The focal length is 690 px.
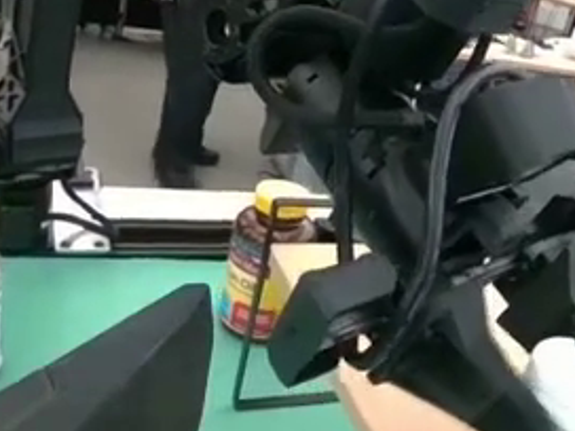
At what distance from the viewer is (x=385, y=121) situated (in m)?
0.285

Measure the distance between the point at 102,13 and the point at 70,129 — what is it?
11.894 feet

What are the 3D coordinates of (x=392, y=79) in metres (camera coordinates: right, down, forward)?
(0.045, -0.058, 0.284)

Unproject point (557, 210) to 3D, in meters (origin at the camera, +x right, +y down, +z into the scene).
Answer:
(0.119, -0.002, 0.293)

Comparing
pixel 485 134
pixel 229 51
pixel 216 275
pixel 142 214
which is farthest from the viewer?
pixel 142 214

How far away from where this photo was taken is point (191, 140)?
9.359 ft

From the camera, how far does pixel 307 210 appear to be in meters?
0.604

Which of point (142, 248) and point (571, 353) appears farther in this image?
point (142, 248)

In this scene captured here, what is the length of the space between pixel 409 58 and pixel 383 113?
0.026 metres

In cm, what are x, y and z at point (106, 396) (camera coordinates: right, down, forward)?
(-1.8, 1.8, 7.0)

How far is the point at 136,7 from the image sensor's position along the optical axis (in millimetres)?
3974

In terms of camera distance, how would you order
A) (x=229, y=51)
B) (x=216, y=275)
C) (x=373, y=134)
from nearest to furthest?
1. (x=373, y=134)
2. (x=229, y=51)
3. (x=216, y=275)

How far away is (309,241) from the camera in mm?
590

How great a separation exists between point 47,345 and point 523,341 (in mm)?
381

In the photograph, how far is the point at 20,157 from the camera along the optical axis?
0.585 metres

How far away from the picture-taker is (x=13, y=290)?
0.592 meters

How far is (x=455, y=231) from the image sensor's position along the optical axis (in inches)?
10.39

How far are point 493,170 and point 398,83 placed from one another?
2.49 inches

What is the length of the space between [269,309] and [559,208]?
1.087ft

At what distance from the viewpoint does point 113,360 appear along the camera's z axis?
78 millimetres

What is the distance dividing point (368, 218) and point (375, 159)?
0.025m

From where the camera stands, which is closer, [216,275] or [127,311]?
[127,311]

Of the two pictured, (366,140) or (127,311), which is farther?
(127,311)
